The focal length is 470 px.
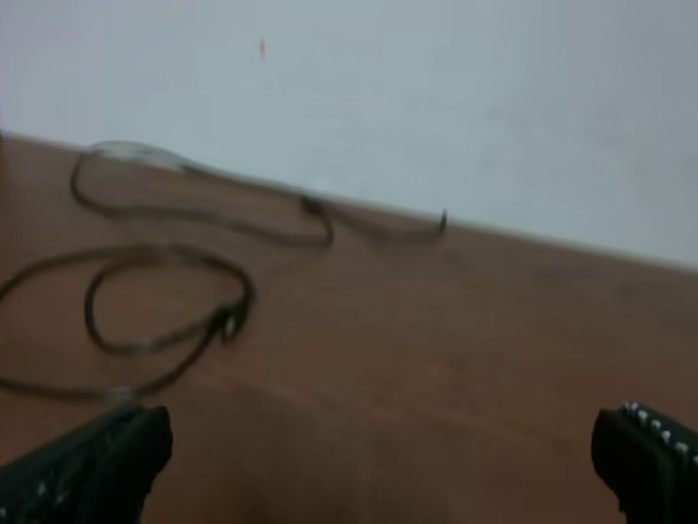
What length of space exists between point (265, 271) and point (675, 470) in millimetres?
408

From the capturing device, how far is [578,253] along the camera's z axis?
589 mm

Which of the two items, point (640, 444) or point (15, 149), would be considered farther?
point (15, 149)

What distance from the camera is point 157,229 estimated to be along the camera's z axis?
50.1cm

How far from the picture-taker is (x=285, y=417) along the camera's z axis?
1.023 ft

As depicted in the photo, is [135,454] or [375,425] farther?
[375,425]

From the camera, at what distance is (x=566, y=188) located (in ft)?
1.884

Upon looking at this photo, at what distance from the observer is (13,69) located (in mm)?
624

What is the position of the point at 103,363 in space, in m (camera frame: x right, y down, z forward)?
(-0.166, 0.069, 0.333)

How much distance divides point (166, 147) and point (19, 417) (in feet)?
1.397

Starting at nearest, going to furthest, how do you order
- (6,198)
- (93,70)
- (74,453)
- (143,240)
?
(74,453), (143,240), (6,198), (93,70)

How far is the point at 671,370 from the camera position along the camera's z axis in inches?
15.85

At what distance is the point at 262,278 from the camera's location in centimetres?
44.7

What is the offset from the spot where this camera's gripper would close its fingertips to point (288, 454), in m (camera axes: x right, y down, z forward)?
(-0.042, 0.082, 0.192)

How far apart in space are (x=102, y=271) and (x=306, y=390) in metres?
0.220

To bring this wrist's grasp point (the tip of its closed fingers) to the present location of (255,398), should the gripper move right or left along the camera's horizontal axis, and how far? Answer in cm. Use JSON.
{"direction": "left", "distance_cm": 6.9}

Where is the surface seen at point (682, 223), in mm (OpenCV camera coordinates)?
(426, -49, 569)

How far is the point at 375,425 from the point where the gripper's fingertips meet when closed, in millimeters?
231

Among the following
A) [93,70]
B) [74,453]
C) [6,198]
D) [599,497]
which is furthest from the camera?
[93,70]

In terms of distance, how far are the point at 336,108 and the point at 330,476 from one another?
43.3 cm

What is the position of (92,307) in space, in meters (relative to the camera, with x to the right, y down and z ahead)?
(-0.198, 0.036, 0.381)

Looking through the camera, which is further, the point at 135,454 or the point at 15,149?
the point at 15,149

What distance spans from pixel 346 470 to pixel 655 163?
1.690 feet

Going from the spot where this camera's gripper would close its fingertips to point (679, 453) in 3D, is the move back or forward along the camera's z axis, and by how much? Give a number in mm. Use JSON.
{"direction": "back", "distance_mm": 22}

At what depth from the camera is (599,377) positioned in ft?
1.256

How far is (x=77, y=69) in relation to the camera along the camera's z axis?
2.002 feet

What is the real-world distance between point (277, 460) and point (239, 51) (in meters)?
0.471
